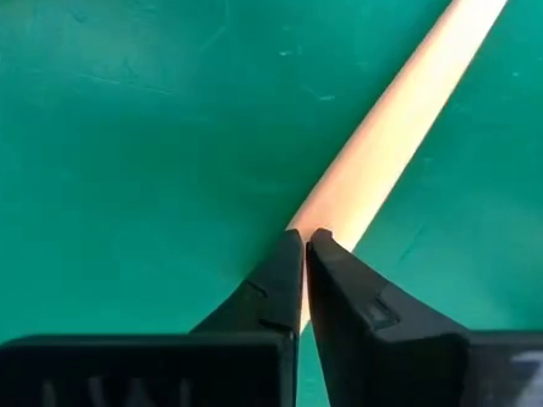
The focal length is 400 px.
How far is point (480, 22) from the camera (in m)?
0.104
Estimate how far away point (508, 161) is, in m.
0.115
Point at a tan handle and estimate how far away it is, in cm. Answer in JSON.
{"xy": [347, 194], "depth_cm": 11.5}
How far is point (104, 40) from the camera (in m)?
0.107
